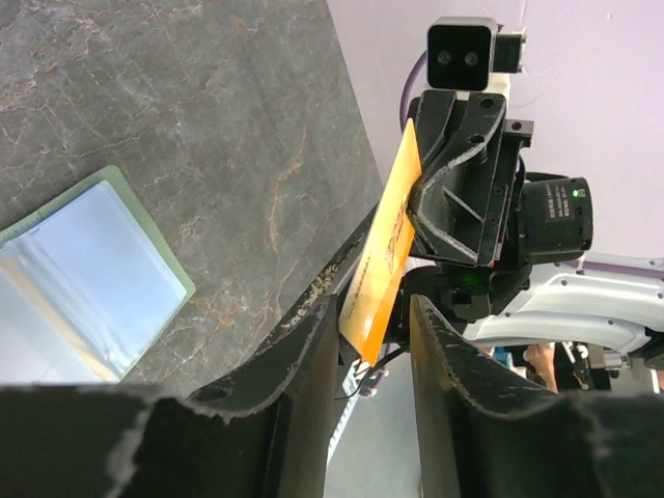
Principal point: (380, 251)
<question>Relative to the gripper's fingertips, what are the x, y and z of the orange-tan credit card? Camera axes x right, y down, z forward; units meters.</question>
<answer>(0.001, -0.008, 0.014)</answer>
